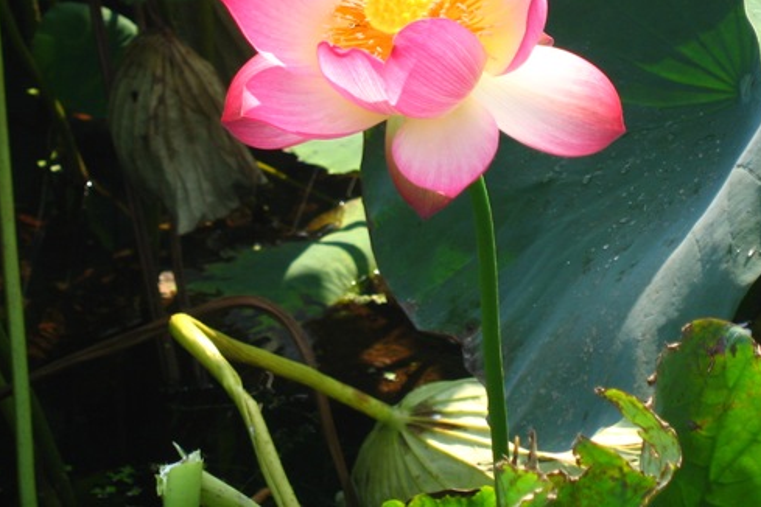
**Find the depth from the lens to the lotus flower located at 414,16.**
94.2cm.

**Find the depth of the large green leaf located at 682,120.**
123.8cm.

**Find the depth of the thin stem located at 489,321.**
96.2cm.

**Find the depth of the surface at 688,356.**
93.0cm.

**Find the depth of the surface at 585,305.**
115.6cm.

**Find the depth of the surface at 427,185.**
90.9cm.

